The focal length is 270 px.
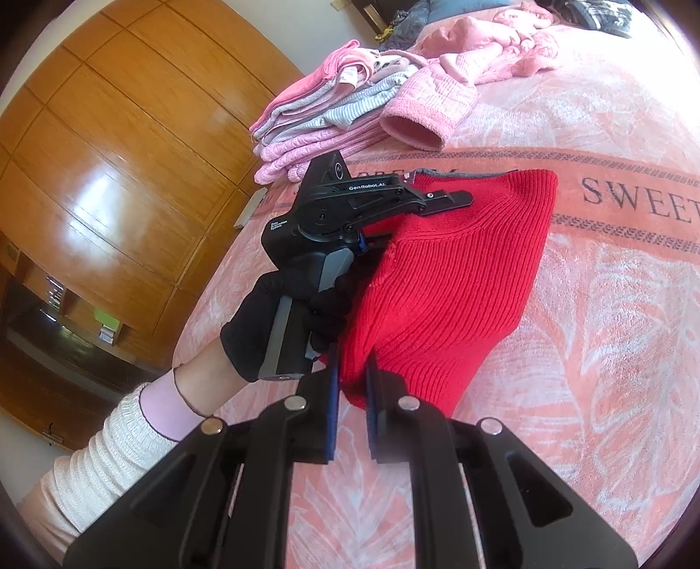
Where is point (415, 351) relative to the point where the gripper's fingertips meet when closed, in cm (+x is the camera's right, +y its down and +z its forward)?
(3.1, -0.4, 0.1)

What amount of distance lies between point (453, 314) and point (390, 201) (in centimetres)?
10.4

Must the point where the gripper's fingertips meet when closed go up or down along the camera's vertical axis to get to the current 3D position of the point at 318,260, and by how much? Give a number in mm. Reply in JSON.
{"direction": "up", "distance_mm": 59}

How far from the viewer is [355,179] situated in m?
0.192

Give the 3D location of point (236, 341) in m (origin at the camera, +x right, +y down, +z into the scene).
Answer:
(-0.098, 0.046, 0.211)

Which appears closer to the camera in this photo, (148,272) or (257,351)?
(257,351)

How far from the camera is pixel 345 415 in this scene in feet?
0.828

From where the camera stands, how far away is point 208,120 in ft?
4.466

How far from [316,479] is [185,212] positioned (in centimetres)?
169.7

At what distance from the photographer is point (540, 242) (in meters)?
0.160

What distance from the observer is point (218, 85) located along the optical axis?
1.315 m

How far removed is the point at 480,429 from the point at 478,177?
1.033 feet

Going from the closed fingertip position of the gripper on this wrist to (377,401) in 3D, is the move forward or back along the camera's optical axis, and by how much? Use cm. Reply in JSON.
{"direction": "back", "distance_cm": 4.8}

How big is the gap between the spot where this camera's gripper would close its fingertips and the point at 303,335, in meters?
0.077

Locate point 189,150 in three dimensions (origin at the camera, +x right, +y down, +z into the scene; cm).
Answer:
(-104.1, -87.9, 133.5)

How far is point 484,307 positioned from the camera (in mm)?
145

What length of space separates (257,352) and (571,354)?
25.5 centimetres

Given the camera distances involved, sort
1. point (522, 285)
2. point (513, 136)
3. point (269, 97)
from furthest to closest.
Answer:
1. point (269, 97)
2. point (513, 136)
3. point (522, 285)

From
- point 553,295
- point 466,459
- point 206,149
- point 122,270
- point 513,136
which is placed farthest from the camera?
point 206,149

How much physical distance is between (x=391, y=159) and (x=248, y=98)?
176.9 cm

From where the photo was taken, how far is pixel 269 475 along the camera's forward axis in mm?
48

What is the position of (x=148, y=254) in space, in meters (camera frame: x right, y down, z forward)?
(-1.244, -0.198, 1.295)

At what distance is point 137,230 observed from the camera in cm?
121.3

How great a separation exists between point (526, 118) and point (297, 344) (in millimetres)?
442

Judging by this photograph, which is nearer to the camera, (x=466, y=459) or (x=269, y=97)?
(x=466, y=459)

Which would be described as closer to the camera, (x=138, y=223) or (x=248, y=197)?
(x=138, y=223)

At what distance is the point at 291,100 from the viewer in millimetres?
480
